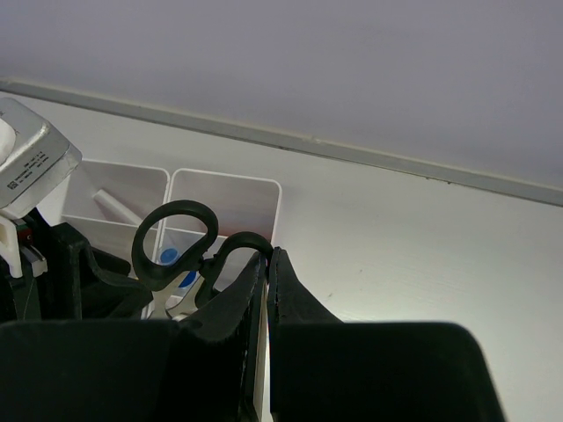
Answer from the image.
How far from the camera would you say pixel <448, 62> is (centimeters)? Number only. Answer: 35.3
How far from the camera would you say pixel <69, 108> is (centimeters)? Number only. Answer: 54.1
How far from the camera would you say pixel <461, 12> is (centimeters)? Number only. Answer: 31.0
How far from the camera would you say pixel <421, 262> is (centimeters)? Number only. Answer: 38.7
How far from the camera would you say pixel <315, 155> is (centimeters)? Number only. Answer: 48.1
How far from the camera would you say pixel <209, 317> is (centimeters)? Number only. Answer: 7.9
